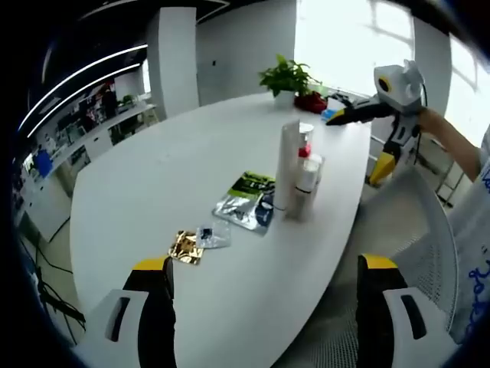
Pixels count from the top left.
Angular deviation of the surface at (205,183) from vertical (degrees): 90
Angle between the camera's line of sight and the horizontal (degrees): 40
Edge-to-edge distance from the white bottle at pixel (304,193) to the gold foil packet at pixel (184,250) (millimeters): 167
